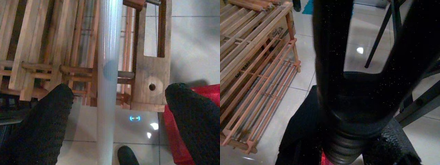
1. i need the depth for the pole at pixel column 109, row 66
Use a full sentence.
By my estimate, the pole at pixel column 109, row 66 is 0.139 m from the camera.
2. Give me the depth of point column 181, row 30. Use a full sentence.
The camera sees point column 181, row 30 at a depth of 0.676 m.
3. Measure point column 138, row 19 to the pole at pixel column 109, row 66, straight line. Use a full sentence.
The 3D distance between point column 138, row 19 and the pole at pixel column 109, row 66 comes to 0.080 m.
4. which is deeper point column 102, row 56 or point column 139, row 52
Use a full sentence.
Of point column 102, row 56 and point column 139, row 52, the camera is farther from point column 139, row 52.
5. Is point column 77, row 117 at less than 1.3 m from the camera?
yes
